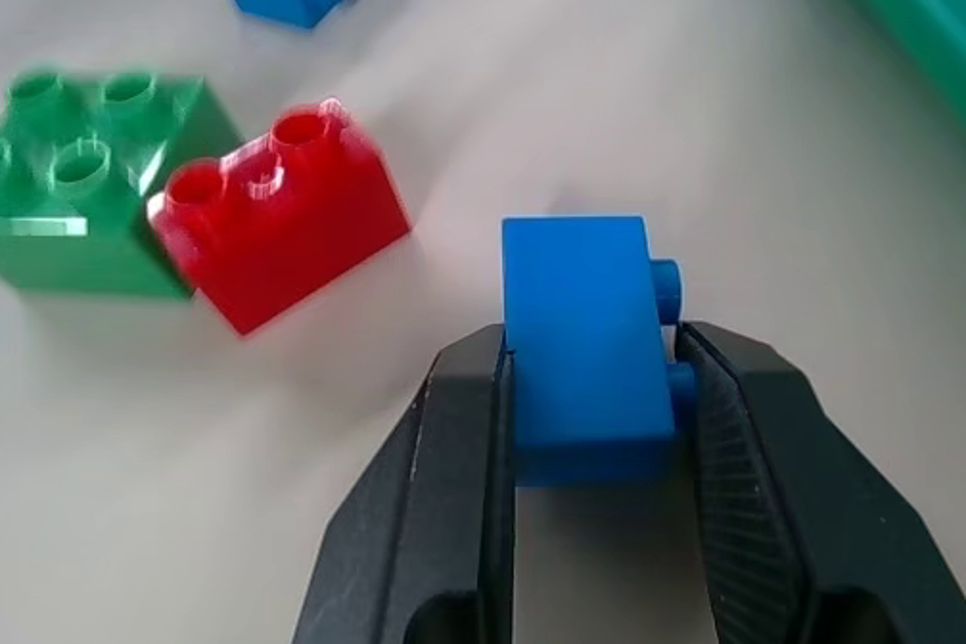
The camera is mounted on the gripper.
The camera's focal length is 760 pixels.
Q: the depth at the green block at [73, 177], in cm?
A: about 11.0 centimeters
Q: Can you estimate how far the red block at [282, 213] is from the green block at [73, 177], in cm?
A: about 3.3 centimeters
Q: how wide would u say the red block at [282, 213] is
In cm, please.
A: about 3.2 centimeters
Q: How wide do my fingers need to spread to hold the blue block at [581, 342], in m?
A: about 0.018 meters
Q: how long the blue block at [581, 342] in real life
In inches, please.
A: about 1.3 inches
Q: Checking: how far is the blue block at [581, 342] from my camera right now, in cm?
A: about 9.2 centimeters
